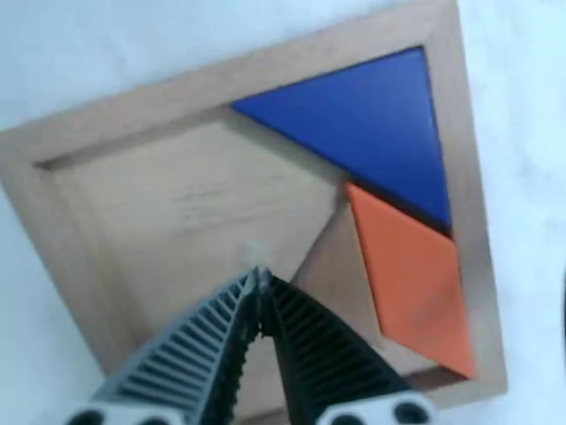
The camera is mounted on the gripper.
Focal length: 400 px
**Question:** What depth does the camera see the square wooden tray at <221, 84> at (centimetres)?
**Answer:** About 9.7 centimetres.

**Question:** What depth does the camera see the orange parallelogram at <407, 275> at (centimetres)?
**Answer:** About 11.1 centimetres.

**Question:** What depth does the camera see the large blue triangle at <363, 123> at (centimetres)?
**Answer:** About 9.9 centimetres.

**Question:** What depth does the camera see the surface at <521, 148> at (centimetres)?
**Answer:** About 11.2 centimetres.

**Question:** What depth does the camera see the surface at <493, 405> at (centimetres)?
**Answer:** About 13.7 centimetres.

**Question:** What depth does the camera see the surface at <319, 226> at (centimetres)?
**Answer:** About 11.5 centimetres.

